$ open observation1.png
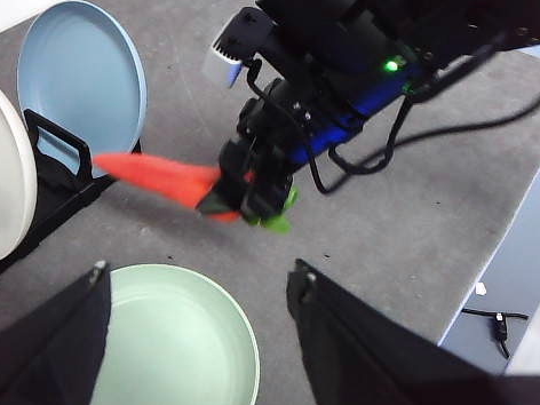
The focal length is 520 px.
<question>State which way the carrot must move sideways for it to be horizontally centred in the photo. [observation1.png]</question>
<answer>right</answer>
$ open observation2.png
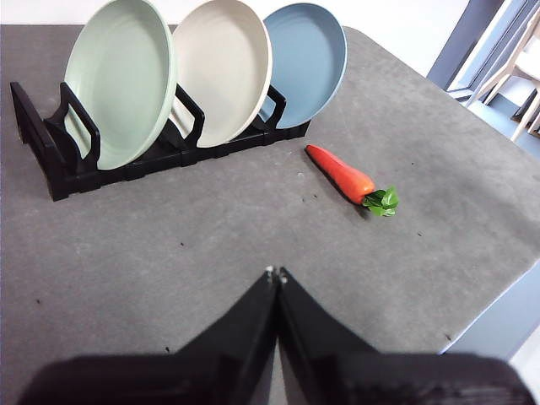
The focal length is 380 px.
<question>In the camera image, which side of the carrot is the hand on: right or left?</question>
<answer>left</answer>
